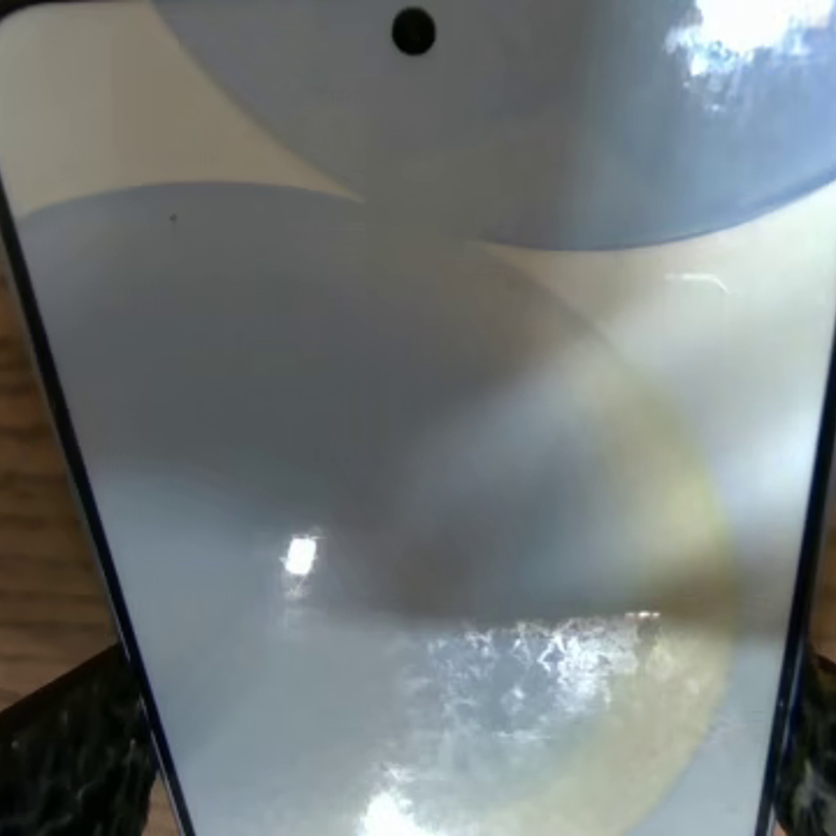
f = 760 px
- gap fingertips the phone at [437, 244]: 0.06 meters
